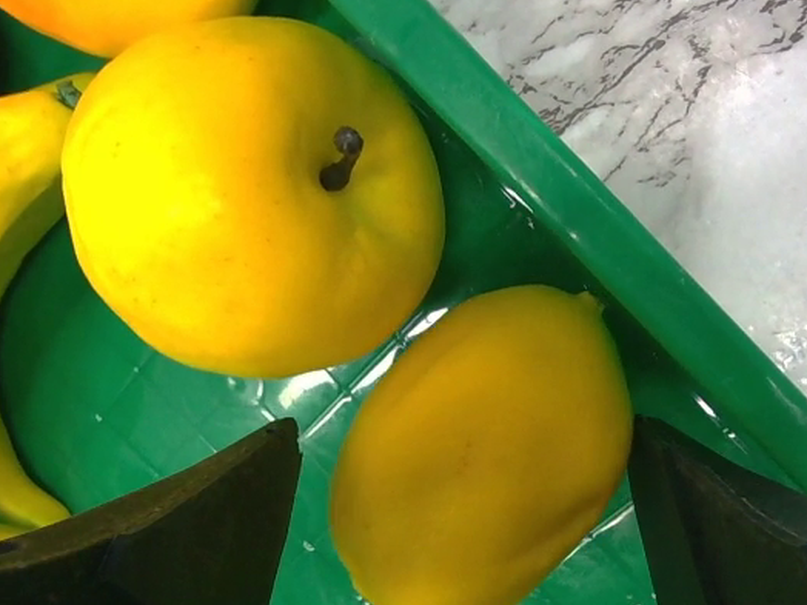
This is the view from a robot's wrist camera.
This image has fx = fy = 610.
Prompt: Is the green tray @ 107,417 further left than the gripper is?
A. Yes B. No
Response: A.

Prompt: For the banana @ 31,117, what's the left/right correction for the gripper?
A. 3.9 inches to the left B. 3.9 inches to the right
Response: A.

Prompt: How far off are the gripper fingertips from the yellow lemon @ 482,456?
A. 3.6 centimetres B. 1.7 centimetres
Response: A.

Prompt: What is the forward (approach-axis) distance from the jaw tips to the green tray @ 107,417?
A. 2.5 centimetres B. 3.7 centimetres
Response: B.

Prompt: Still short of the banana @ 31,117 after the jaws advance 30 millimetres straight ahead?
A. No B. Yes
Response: B.

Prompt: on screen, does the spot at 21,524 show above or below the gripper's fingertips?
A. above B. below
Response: B.

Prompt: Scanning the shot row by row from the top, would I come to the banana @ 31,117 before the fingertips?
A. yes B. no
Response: A.

